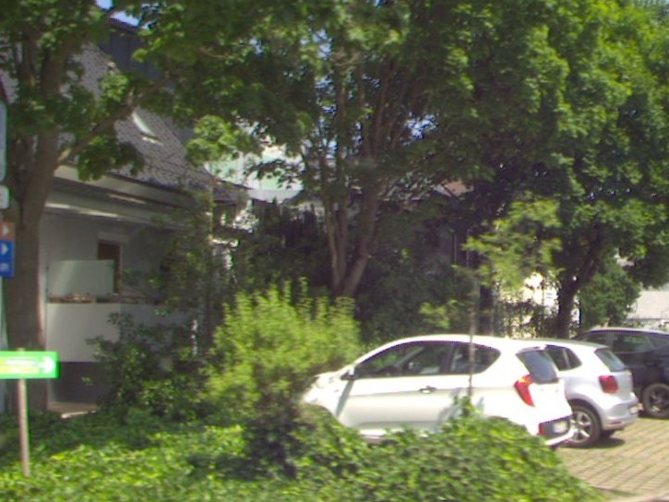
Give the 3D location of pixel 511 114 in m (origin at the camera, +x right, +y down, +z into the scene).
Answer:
(2.84, -2.07, 14.28)

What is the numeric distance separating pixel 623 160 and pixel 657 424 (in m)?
5.59

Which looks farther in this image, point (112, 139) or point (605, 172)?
point (605, 172)

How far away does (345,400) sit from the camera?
36.0ft

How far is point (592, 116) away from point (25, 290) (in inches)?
374

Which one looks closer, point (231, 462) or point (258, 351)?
point (258, 351)

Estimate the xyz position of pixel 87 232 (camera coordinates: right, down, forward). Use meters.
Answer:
(-4.71, -0.32, 18.33)

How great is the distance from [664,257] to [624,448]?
328 inches

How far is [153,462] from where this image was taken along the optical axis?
823 cm

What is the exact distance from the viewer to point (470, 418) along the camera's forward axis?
889cm

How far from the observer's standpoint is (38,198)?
10.2 m

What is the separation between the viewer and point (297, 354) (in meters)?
7.50

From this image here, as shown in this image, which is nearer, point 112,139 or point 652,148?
point 112,139

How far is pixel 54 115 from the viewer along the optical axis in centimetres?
917

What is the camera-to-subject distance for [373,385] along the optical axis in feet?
35.6

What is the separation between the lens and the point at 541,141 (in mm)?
15174

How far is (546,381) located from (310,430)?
11.2 feet

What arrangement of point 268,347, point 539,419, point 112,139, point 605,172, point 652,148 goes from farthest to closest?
1. point 652,148
2. point 605,172
3. point 112,139
4. point 539,419
5. point 268,347

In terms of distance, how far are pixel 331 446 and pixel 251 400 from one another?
2.71 ft

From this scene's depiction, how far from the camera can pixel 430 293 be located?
661 inches

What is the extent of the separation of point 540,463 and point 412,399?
275cm

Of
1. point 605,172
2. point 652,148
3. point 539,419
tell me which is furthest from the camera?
point 652,148

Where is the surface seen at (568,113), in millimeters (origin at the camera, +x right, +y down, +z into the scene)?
(3835, -2146, 14567)
